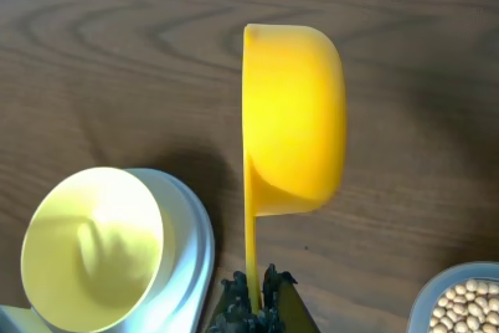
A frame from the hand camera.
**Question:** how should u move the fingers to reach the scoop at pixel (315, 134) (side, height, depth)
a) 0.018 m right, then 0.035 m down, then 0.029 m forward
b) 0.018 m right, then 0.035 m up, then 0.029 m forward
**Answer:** b

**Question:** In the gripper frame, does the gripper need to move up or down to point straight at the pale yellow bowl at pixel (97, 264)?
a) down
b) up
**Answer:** a

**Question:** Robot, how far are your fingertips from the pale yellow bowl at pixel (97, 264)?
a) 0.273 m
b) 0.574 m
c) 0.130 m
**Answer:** a

